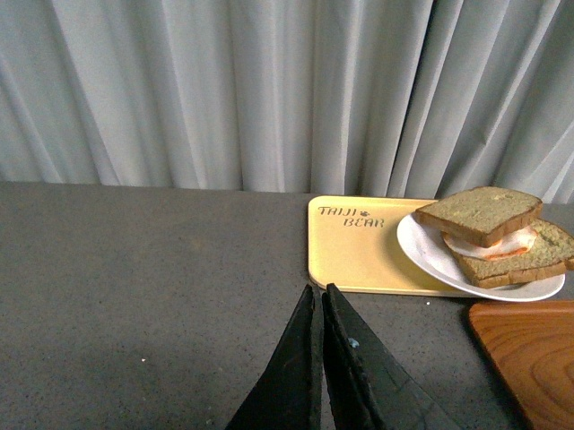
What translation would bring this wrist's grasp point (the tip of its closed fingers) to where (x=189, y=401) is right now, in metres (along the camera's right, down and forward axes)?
(-0.098, 0.146, 0.224)

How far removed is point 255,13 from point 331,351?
526mm

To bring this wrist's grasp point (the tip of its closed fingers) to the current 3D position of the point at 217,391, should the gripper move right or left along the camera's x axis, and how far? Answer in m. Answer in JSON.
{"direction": "left", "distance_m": 0.074}

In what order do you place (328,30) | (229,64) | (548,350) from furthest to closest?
(229,64) > (328,30) > (548,350)

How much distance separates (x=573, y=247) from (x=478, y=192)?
0.466 feet

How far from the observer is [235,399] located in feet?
1.08

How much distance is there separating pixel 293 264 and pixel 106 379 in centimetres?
25.6

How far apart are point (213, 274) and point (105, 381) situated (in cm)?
17.6

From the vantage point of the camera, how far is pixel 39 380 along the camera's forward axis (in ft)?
1.12

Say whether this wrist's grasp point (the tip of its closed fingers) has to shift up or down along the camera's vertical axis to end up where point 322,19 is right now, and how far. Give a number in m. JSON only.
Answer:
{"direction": "up", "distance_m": 0.310}

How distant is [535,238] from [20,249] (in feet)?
2.36

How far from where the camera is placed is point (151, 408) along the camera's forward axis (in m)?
0.32

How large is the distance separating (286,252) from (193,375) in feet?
0.72

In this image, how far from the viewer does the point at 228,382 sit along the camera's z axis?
0.34 metres

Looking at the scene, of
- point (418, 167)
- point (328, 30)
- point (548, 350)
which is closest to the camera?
point (548, 350)

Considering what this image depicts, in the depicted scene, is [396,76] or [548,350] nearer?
[548,350]

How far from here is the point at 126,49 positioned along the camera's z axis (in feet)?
1.84

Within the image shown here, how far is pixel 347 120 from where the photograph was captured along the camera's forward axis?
0.58m

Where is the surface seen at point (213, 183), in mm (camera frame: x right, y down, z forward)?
(-140, -70, 686)

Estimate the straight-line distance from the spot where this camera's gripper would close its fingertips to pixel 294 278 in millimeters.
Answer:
374

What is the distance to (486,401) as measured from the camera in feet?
1.08

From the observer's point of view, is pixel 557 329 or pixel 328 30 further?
pixel 328 30

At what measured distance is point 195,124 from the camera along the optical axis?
60.3 cm

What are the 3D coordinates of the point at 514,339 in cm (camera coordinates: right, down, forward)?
(24.6, 13.0, 38.3)

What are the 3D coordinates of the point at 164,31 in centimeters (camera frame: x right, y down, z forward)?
(-17.6, -27.1, 51.0)

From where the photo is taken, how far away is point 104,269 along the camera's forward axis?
48.4 centimetres
